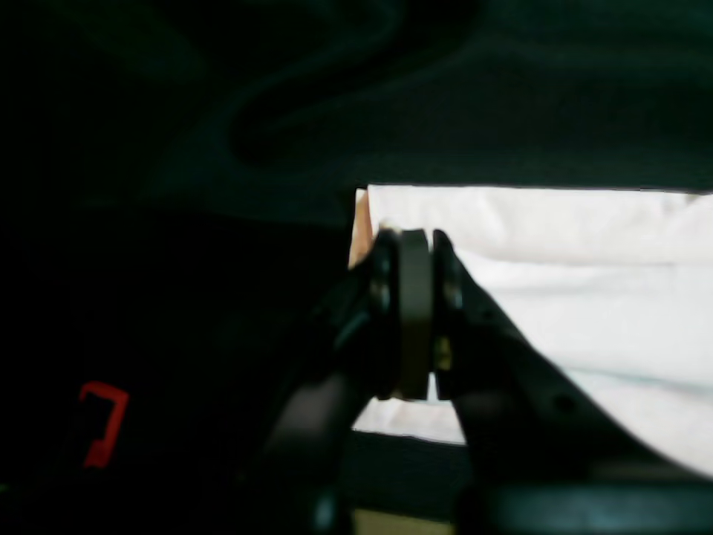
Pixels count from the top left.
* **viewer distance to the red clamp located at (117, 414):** 29.8 cm
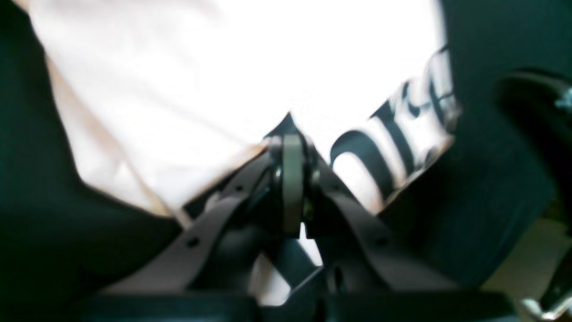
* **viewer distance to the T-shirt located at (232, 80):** 13.5 cm
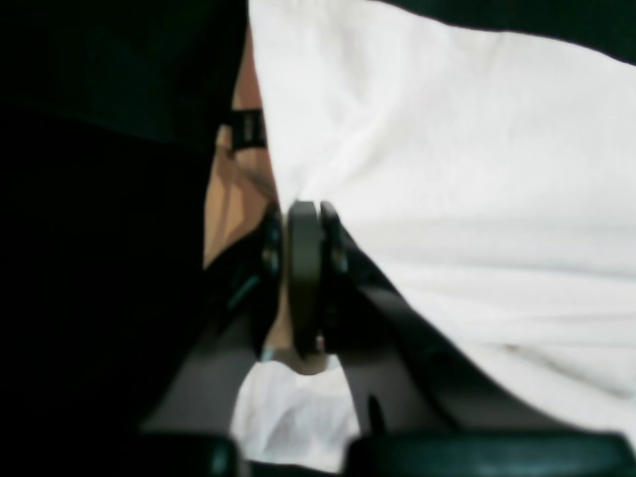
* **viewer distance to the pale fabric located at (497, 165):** 14.5 cm
